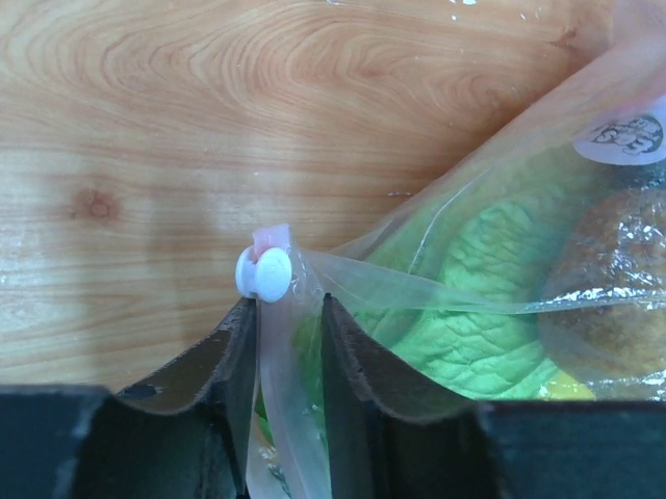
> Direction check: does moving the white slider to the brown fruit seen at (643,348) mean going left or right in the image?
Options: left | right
right
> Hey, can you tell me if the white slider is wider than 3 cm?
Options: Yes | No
No
